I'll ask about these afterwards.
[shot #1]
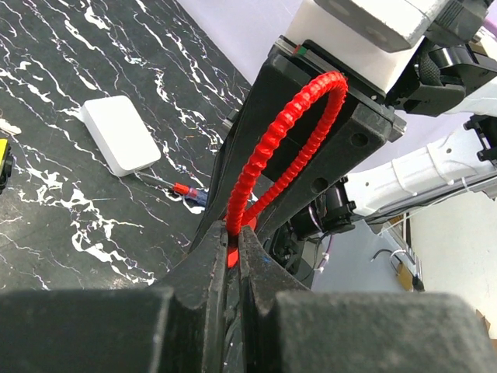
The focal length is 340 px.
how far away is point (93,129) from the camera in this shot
Approximately 16.7 inches

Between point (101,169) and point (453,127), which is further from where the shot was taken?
Point (453,127)

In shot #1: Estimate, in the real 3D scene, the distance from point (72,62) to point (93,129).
Approximately 4.3 inches

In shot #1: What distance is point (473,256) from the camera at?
Approximately 104.2 inches

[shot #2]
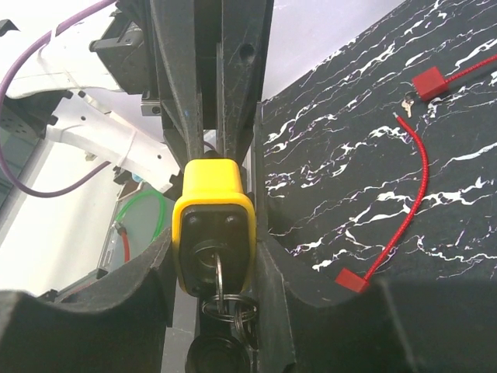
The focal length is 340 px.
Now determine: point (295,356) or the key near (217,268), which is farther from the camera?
The key near (217,268)

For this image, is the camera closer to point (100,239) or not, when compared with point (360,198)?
Nope

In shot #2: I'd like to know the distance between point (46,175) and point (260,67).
Approximately 83.3 inches

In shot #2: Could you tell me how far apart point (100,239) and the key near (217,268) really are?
Approximately 40.6 inches

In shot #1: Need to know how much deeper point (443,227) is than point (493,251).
Approximately 17.1 inches

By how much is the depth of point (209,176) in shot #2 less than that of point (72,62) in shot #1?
12.8 inches

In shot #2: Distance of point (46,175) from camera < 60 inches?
Nope

